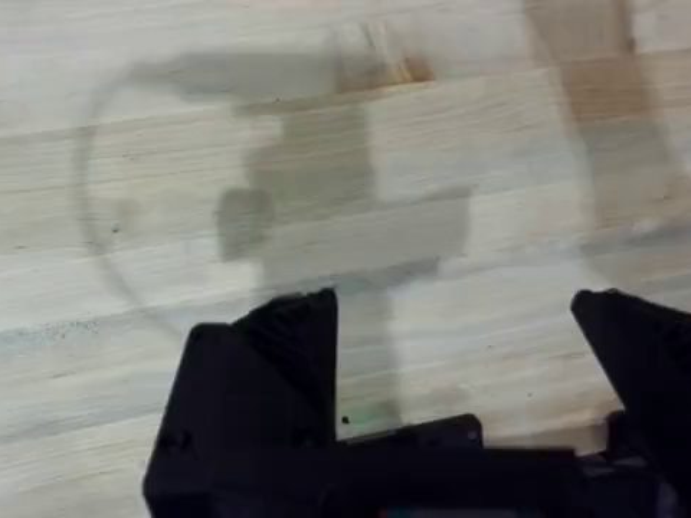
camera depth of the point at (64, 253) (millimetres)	383
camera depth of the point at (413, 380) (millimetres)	456
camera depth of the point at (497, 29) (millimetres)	394
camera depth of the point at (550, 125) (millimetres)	419
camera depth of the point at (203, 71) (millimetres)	368
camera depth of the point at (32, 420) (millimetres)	410
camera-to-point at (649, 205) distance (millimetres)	451
